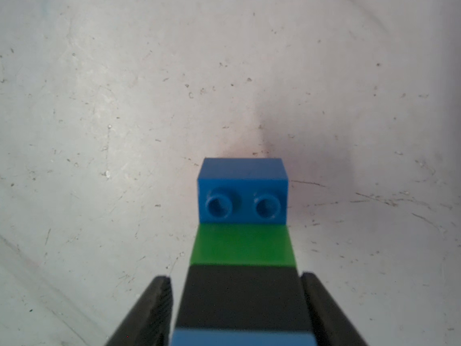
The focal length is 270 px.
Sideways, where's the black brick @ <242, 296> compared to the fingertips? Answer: right 0.2 centimetres
